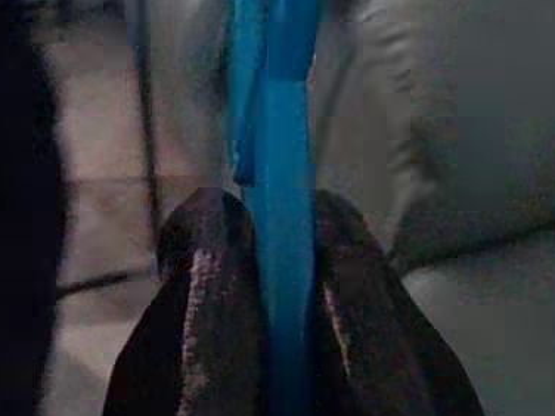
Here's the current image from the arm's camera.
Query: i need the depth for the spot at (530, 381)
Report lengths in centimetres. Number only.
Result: 36.9
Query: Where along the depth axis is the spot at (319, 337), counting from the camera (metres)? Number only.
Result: 0.068
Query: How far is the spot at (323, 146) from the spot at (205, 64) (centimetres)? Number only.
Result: 24.8
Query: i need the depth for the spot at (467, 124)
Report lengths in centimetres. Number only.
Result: 38.3
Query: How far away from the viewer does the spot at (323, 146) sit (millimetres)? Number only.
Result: 561
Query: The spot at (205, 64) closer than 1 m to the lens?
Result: Yes.
